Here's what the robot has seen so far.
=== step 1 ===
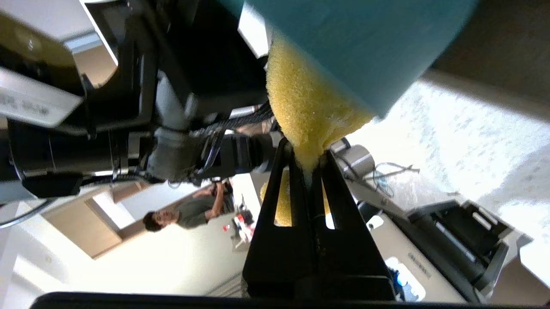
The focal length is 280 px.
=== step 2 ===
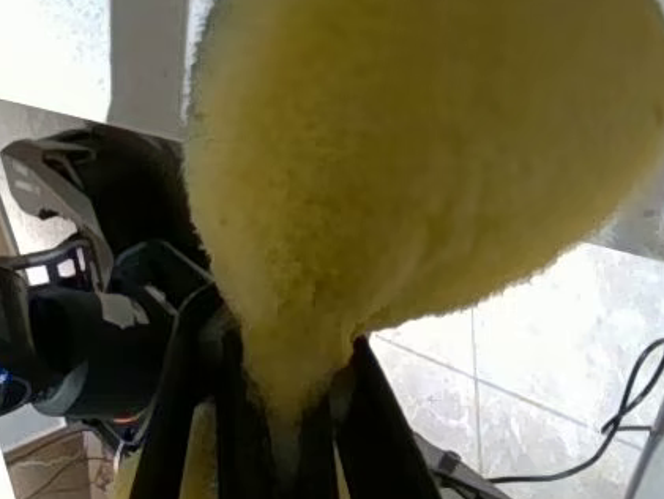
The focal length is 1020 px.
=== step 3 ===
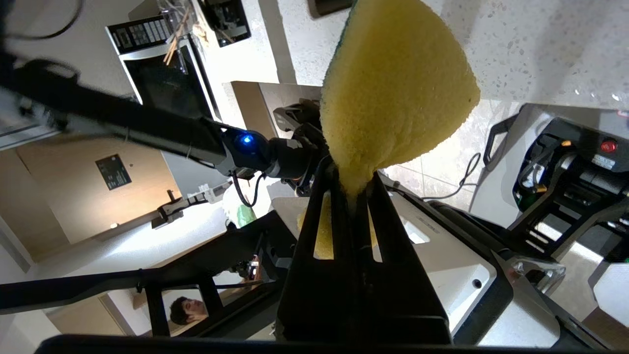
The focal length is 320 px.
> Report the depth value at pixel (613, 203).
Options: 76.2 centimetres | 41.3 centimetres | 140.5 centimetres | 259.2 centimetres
76.2 centimetres
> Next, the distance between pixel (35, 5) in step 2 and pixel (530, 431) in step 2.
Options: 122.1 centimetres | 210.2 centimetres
122.1 centimetres
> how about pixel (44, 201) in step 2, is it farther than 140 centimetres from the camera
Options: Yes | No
Yes
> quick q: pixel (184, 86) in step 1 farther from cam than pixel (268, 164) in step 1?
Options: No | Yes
No
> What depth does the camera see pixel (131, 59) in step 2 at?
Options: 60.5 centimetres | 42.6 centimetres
60.5 centimetres
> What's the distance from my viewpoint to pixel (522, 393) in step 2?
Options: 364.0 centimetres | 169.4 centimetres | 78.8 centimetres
169.4 centimetres
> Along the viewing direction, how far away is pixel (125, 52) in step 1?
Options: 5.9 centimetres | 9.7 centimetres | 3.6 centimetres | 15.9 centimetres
15.9 centimetres
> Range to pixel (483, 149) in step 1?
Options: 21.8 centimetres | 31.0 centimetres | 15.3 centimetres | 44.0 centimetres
21.8 centimetres
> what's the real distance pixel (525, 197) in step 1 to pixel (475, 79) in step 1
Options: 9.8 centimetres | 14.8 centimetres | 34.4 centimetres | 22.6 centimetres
9.8 centimetres
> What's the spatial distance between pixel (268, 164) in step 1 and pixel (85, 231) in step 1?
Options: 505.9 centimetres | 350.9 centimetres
350.9 centimetres
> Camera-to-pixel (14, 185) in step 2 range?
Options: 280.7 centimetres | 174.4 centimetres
280.7 centimetres
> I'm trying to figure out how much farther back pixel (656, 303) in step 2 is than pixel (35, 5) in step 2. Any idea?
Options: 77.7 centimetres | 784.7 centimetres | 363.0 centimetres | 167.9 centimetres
77.7 centimetres
